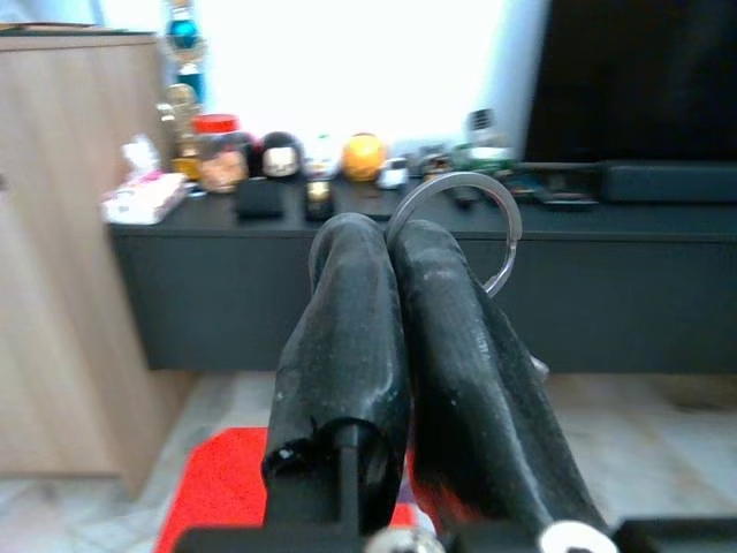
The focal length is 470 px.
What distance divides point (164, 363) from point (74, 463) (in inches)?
9.84

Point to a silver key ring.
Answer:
[461,226]

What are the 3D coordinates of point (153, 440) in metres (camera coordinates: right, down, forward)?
(-0.472, 0.394, 1.034)

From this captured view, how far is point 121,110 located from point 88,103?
102 mm

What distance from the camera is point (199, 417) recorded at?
3.894ft

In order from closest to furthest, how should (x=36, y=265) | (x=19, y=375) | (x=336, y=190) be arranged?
1. (x=36, y=265)
2. (x=19, y=375)
3. (x=336, y=190)

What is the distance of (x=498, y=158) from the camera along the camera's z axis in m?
1.13

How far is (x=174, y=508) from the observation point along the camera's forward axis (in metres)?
0.50

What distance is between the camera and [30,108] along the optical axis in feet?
2.28

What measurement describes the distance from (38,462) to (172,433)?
0.27m

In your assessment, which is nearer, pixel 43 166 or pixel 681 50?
pixel 43 166

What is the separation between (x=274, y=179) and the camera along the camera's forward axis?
111.6 cm

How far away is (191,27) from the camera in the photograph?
1.05 metres

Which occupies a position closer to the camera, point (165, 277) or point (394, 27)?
point (165, 277)

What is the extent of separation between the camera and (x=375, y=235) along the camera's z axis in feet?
0.28

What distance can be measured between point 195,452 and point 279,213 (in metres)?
0.49

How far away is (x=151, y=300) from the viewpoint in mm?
936

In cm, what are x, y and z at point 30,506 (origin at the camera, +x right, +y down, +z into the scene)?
(-70.0, 50.7, 97.1)
